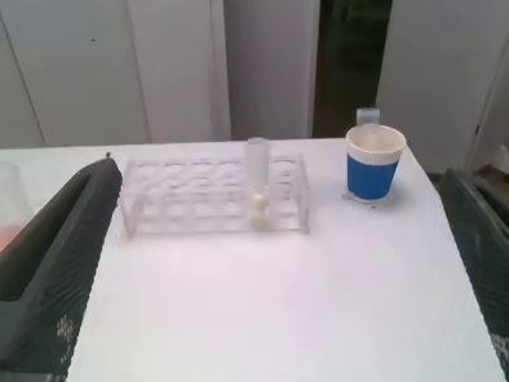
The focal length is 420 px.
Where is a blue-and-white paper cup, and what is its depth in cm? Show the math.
Pixel: (375, 141)
Edge pixels: (375, 124), (375, 199)
Size in pixels = 199 − 124 = 75 px
Physical size ≈ 10.2 cm
Depth = focal length × physical size ÷ size in pixels = 420 × 10.2 ÷ 75 = 57.1 cm
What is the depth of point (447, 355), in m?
0.399
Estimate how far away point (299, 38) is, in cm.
118.4
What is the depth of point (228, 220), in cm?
55.3
